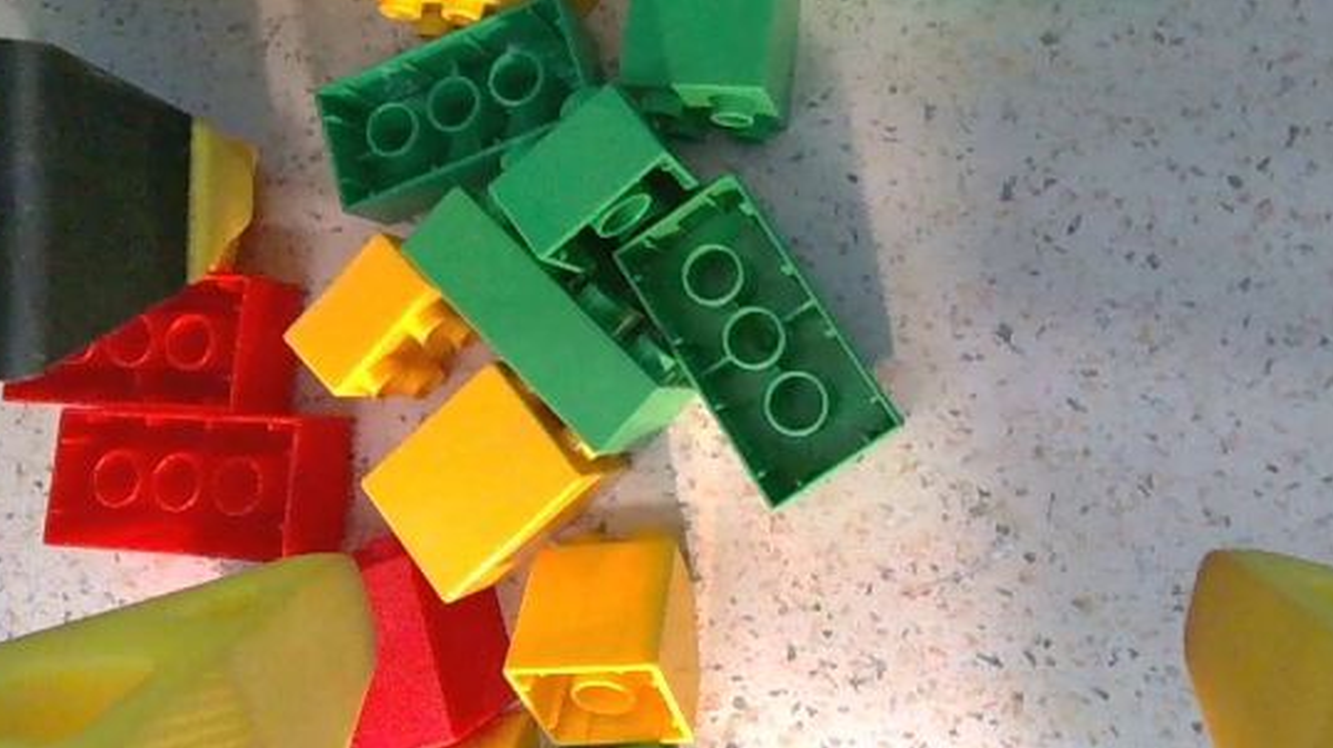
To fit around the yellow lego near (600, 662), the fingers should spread 3.7cm.
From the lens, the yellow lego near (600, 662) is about 18.6cm away.
